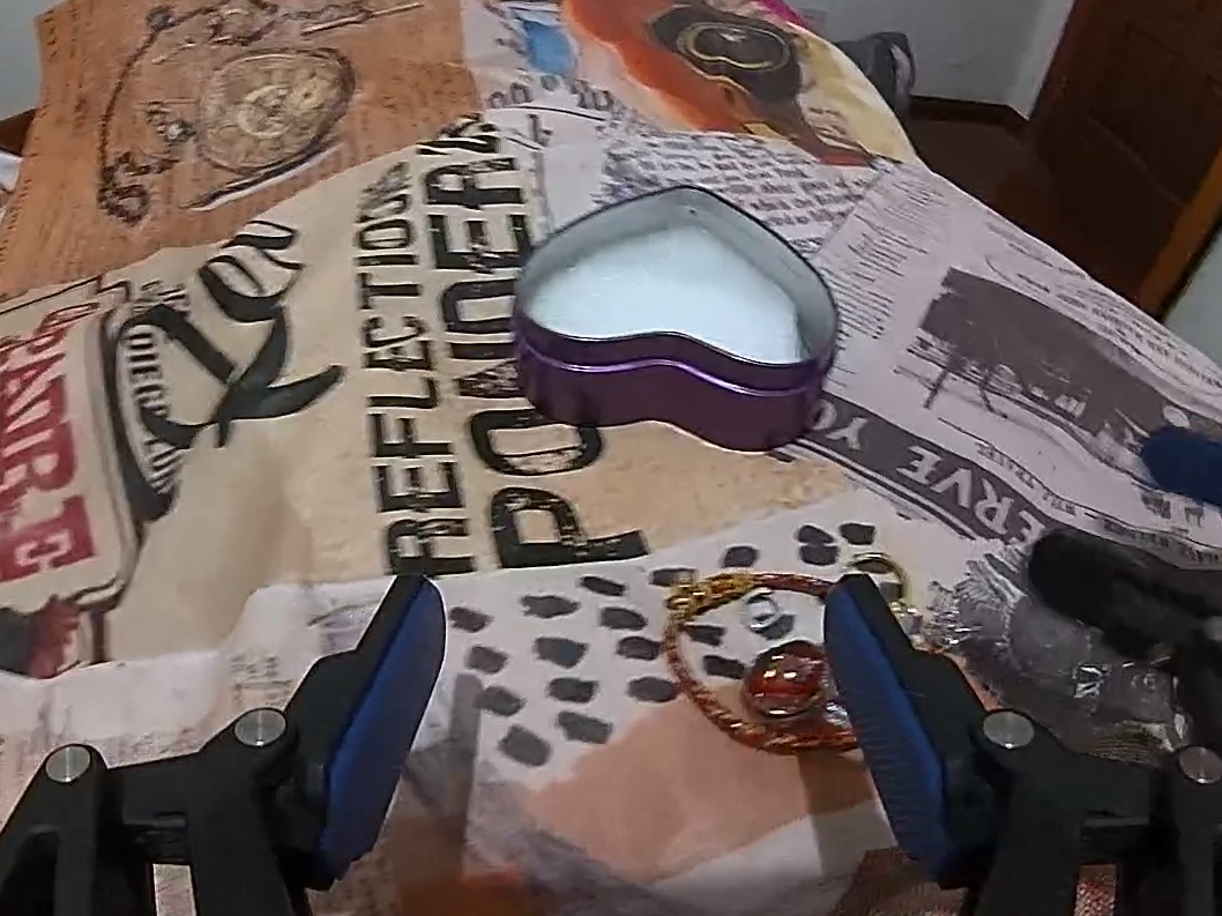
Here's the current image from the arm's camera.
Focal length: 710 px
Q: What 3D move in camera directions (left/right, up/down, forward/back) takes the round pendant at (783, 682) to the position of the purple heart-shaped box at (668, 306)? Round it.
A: 2cm to the left / 9cm up / 7cm forward
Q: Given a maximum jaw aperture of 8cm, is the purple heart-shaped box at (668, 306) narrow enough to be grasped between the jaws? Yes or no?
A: No
